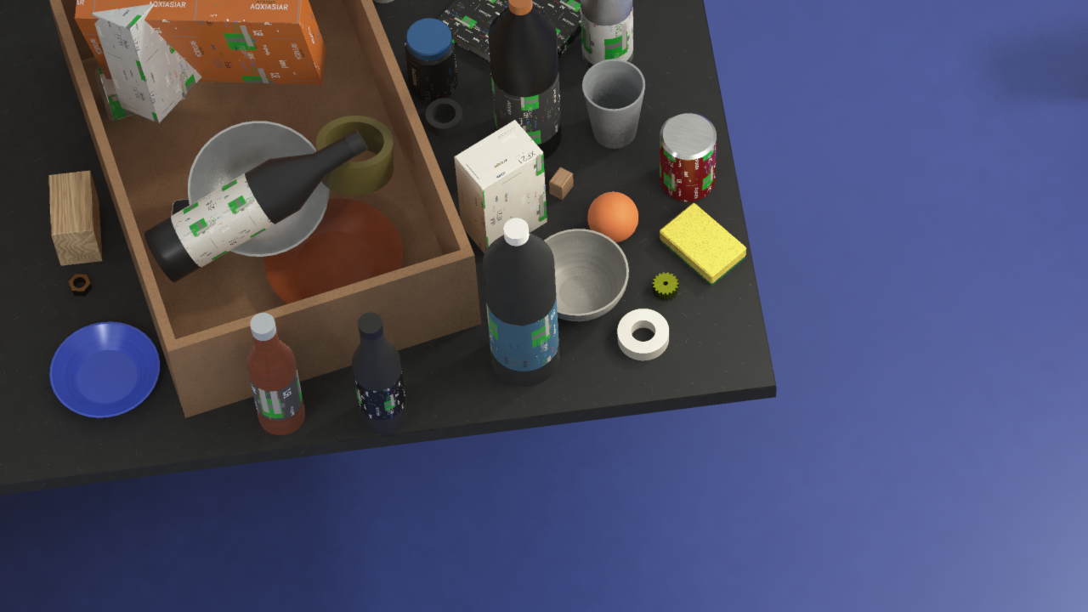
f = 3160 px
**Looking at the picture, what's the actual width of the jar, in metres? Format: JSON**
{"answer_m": 0.07}

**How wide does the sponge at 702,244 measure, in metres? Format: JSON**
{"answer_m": 0.07}

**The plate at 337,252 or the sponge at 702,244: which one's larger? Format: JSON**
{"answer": "plate"}

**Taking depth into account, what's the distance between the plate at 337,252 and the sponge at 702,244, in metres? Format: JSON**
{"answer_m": 0.48}

